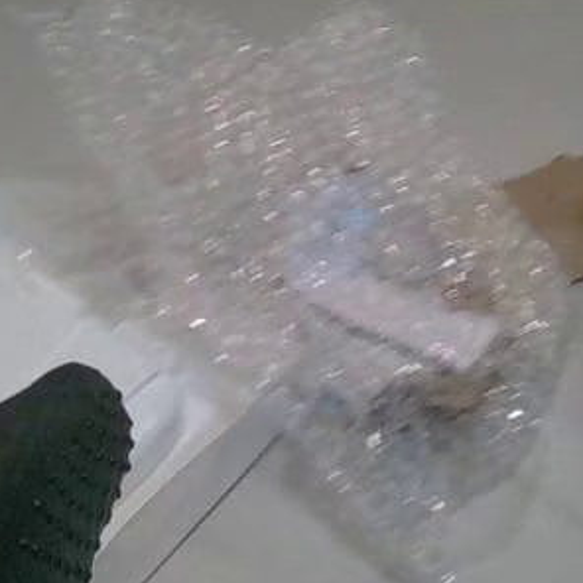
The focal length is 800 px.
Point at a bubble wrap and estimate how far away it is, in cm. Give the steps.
Location: (320, 237)
Opposite edges: (81, 3), (534, 430)
Apparent span = sqrt((534 - 81)^2 + (430 - 3)^2) = 623 px
Physical span: about 19.6 cm
Distance from the camera = focal length * physical span / apparent span = 800 * 19.6 / 623 = 25.2 cm
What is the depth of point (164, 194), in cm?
24.0
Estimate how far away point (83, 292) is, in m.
0.24
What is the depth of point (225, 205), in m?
0.24
